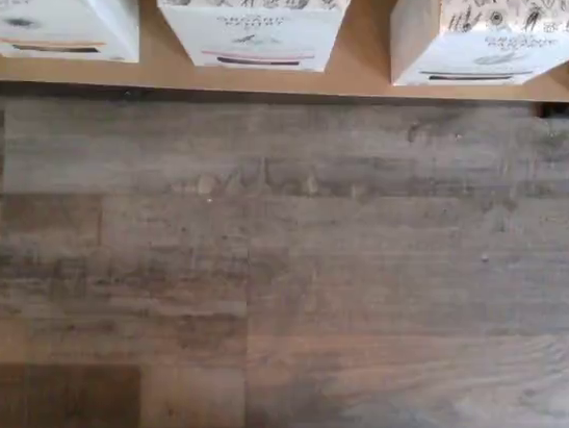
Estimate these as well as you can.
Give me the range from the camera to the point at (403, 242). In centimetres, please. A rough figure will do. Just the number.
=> 65
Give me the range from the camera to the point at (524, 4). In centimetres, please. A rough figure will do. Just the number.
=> 39
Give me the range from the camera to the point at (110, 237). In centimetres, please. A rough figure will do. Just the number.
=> 65
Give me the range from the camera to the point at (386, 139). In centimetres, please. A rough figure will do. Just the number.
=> 65
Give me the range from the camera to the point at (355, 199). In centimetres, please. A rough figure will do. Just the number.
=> 65
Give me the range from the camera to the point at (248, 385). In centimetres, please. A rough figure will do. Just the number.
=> 65
